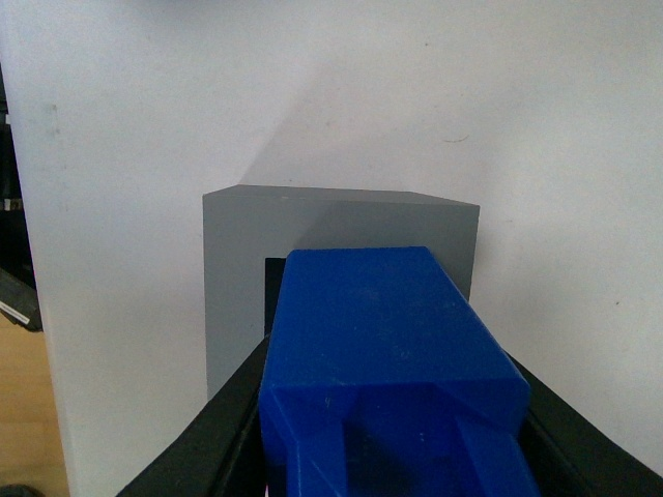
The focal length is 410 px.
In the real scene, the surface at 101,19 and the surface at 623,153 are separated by 26.8 cm, point to point.
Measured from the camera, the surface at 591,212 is 22.3 cm away.
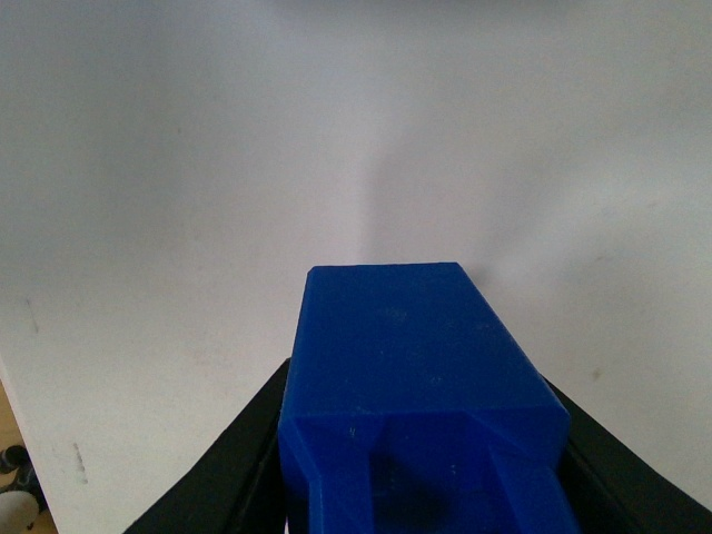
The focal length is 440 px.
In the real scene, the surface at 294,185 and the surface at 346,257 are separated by 3.2 cm, point to point.
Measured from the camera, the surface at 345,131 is 15.5 cm away.
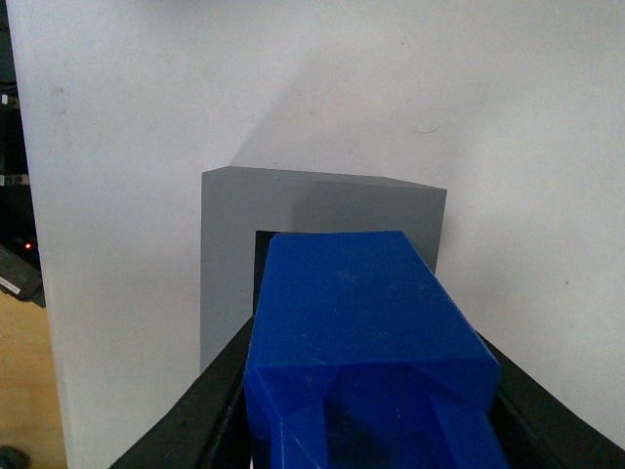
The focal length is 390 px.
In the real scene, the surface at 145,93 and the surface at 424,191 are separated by 15.2 cm, point to point.
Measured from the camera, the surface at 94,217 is 20.6 cm away.
